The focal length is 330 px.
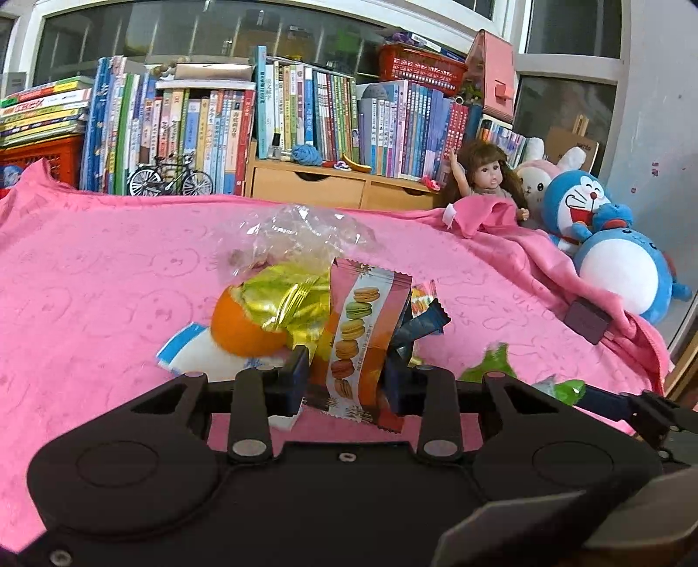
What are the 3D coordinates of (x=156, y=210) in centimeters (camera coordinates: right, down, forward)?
(-32.0, -10.9, 47.2)

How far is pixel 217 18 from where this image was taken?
0.607 metres

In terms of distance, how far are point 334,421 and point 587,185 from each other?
1.934 feet

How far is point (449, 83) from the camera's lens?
0.649 m

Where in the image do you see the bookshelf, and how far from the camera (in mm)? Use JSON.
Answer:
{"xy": [306, 118], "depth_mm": 627}

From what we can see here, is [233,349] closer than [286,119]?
Yes

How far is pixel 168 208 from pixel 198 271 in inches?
9.44

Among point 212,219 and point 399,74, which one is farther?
point 399,74

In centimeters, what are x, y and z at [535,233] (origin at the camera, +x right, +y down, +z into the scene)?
(33.1, -7.5, 50.8)

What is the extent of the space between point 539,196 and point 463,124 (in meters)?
0.249

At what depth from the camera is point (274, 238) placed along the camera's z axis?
251 mm

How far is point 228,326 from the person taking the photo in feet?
0.713

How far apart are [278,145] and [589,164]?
0.689m

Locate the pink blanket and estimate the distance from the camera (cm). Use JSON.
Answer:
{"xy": [109, 271], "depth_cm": 29.1}

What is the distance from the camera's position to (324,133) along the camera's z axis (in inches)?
25.80

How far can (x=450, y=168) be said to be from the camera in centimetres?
69.1

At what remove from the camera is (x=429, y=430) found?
0.215ft

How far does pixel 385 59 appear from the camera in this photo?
632 mm

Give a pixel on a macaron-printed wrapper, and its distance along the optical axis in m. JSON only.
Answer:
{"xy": [362, 332], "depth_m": 0.132}

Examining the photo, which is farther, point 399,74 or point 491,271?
point 399,74
